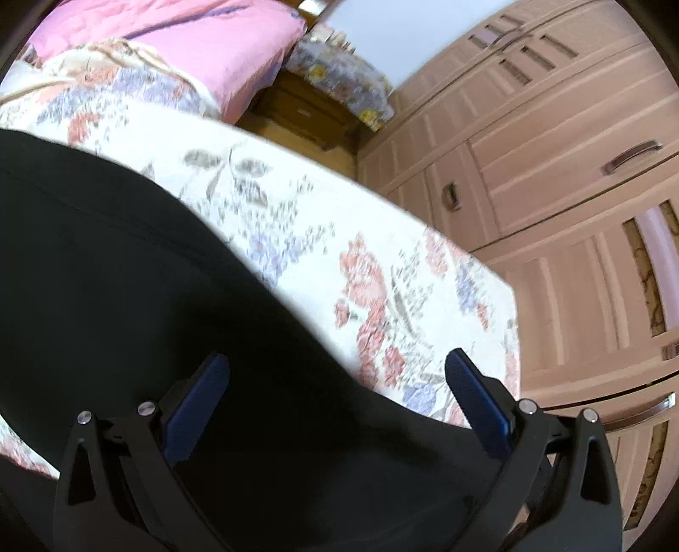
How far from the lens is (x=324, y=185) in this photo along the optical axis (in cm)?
24.9

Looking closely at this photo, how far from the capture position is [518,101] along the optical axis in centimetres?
52.9

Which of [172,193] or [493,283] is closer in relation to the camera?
[172,193]

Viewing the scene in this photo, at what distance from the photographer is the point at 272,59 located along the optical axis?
0.557m

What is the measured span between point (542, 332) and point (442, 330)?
0.316 metres

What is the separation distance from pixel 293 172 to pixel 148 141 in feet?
0.465

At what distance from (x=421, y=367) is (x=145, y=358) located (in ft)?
0.818

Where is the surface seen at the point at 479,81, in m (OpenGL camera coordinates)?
(0.544, 0.763, -0.681)

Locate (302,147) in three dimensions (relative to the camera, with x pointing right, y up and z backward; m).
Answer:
(-0.174, 0.647, -1.168)

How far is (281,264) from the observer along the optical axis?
0.201m

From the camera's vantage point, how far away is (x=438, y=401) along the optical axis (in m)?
0.258

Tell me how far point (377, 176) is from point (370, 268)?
3.253 feet

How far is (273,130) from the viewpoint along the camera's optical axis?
109.4 cm

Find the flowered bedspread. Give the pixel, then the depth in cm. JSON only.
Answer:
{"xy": [382, 272], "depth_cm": 26.1}

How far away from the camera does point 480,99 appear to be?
0.670 m

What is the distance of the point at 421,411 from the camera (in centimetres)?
24.0

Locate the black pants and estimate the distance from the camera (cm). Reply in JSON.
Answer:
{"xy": [140, 297], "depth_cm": 13.3}

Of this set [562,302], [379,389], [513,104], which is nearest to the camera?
[379,389]

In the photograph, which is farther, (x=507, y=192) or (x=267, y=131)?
(x=267, y=131)
